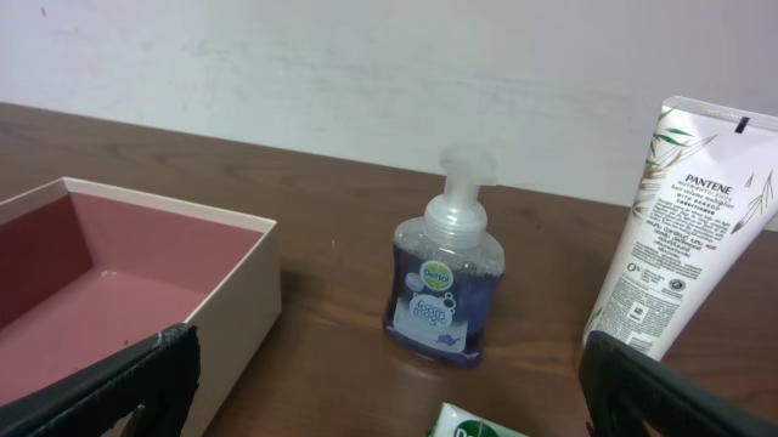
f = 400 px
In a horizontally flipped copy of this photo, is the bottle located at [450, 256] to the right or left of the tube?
right
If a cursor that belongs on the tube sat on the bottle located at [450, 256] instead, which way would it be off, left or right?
left
